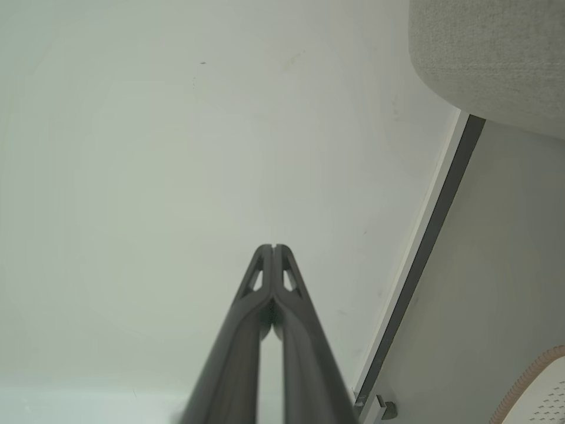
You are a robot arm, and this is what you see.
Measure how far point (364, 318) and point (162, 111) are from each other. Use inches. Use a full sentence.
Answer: Taking depth into account, point (364, 318) and point (162, 111) are 30.7 inches apart.
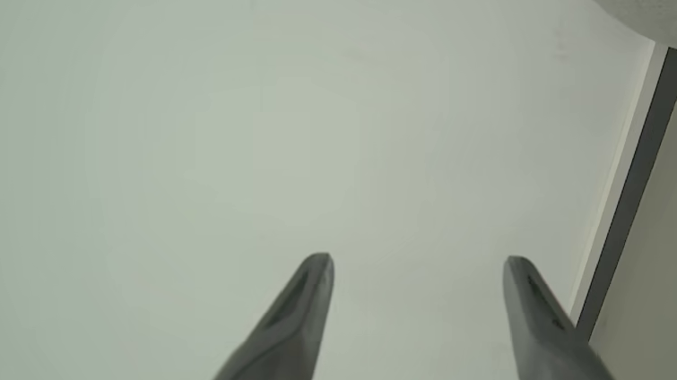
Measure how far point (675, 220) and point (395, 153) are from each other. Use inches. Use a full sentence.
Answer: Taking depth into account, point (675, 220) and point (395, 153) are 17.4 inches apart.
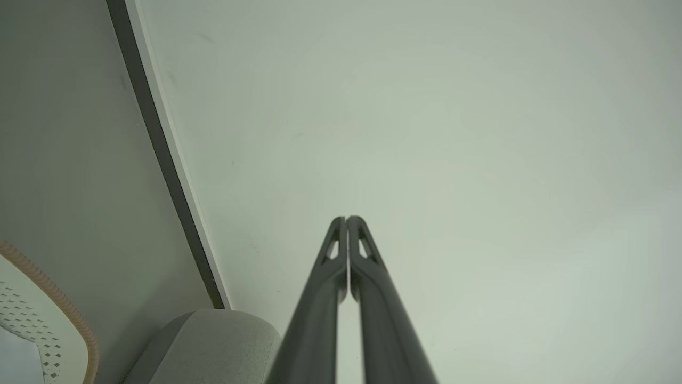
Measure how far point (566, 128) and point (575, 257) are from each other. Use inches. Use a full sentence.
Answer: Taking depth into account, point (566, 128) and point (575, 257) are 16.9 inches apart.
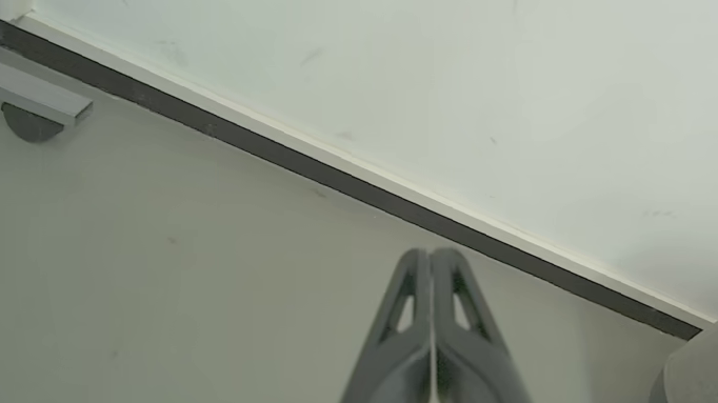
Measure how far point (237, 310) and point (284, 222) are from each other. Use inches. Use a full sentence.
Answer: Taking depth into account, point (237, 310) and point (284, 222) are 6.7 inches apart.
